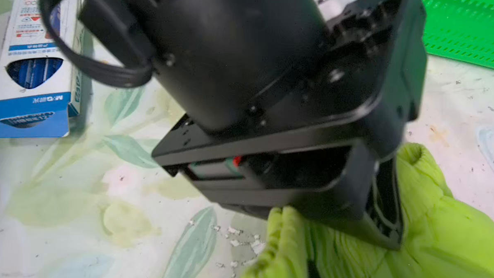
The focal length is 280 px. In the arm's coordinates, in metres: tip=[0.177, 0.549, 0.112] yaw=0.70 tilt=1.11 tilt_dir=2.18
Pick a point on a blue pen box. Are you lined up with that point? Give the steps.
Blue pen box: pixel (31, 50)
Going straight down, the gripper lands at: (284, 273)
Gap right in the picture ≈ -0.181 m
Gap up in the picture ≈ 0.147 m
Picture right, in the arm's axes = (cos(yaw), sin(yaw)) = (cos(0.70), sin(0.70)) = (0.765, 0.644)
Picture up, in the arm's axes = (-sin(yaw), cos(yaw)) = (-0.644, 0.765)
Move = gap right * picture right + gap up * picture up = -0.181 * (0.765, 0.644) + 0.147 * (-0.644, 0.765) = (-0.233, -0.004) m
Goal = tip + move = (0.177, 0.549) + (-0.233, -0.004) = (-0.056, 0.545) m
Distance to move = sqrt((-0.233)^2 + (-0.004)^2) = 0.233 m
Lined up (within 0.02 m)? 0.233 >= 0.02, so no
